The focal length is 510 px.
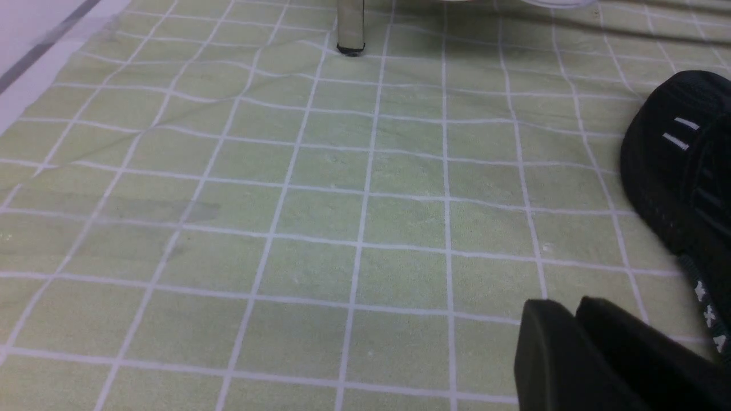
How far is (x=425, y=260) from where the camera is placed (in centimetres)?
28.2

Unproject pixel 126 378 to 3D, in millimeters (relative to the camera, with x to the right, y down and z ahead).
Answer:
(-106, 72, 226)

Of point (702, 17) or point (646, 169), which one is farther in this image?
point (702, 17)

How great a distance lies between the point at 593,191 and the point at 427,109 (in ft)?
0.434

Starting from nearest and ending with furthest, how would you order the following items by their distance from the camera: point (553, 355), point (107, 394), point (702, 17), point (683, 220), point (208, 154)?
point (553, 355) < point (107, 394) < point (683, 220) < point (208, 154) < point (702, 17)

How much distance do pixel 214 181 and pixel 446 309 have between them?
163 mm

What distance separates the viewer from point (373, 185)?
0.324m

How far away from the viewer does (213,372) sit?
0.229 m

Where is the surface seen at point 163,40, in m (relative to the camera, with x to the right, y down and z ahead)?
(-0.180, -0.149, 0.451)

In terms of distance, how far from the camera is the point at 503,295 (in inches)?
10.48

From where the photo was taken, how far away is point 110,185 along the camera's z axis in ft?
1.030

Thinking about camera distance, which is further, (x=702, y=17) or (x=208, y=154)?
(x=702, y=17)

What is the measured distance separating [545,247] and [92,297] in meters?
0.239

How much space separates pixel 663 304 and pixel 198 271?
24.1cm

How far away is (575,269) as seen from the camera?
28.2 cm

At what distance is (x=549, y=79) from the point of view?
429mm

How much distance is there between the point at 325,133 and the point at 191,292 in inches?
5.94

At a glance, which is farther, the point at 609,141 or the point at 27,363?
the point at 609,141

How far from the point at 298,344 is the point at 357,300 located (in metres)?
0.037

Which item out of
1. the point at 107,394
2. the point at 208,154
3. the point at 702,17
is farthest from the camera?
the point at 702,17

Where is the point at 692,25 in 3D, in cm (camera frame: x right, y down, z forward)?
(32.8, -18.9, 52.4)

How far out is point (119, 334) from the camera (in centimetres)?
24.1

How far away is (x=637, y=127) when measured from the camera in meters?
0.343
